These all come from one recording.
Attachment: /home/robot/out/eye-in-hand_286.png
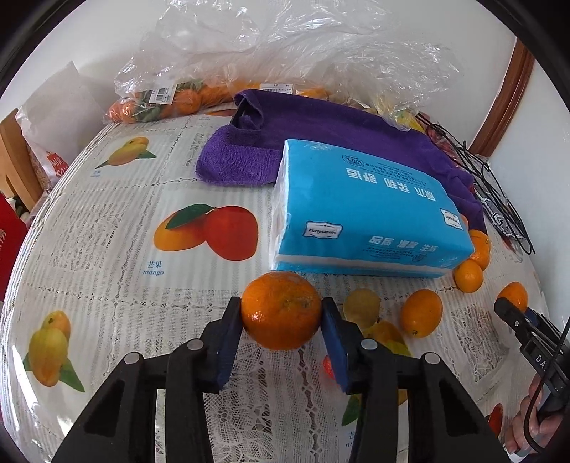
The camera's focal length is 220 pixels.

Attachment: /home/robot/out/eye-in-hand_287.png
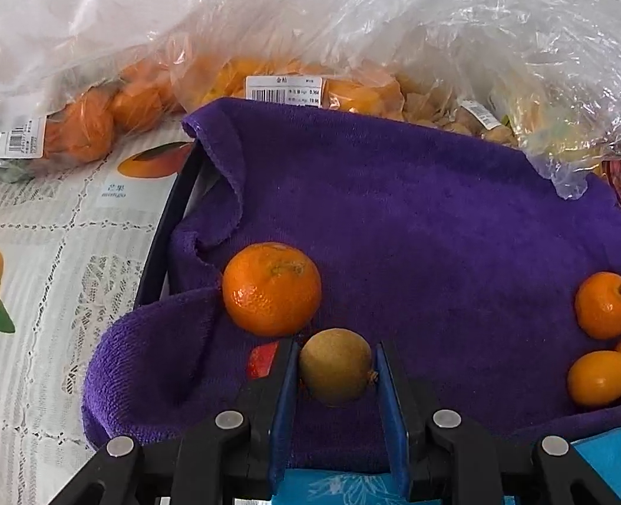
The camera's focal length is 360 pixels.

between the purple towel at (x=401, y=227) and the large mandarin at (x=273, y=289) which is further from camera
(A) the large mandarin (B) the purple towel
B
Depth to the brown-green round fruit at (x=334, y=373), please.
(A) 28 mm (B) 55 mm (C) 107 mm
C
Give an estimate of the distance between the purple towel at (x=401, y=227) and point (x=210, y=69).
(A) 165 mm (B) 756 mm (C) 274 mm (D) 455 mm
A
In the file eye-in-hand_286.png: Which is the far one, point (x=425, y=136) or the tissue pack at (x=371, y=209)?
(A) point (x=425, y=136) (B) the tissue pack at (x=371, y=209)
A
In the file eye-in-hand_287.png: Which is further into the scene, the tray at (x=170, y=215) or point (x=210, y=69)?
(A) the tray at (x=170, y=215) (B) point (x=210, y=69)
B
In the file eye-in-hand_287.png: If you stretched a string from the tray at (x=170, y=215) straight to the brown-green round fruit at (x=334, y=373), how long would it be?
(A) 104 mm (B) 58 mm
A
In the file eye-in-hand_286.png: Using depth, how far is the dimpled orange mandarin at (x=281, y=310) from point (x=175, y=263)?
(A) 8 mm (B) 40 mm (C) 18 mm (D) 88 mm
D
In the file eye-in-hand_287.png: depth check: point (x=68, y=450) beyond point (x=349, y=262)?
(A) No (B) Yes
A
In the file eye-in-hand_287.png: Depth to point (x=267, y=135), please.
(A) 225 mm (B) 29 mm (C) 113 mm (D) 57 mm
A
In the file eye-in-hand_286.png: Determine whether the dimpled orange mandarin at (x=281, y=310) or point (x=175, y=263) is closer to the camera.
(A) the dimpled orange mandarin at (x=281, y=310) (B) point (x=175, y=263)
A
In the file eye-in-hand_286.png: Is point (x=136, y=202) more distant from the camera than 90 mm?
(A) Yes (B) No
A
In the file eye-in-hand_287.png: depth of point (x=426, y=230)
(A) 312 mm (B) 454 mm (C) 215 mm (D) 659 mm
C
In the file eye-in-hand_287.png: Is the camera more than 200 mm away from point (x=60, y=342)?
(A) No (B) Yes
A
